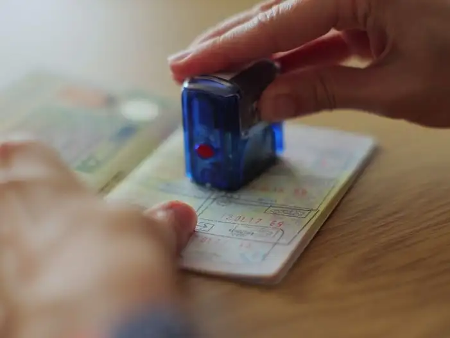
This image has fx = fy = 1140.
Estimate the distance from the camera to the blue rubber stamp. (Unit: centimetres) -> approx. 47.4 cm
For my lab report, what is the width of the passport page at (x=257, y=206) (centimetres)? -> approx. 7.5 cm
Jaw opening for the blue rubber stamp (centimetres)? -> approx. 4.2 cm
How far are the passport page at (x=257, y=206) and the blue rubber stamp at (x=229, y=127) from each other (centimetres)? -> approx. 3.5 cm
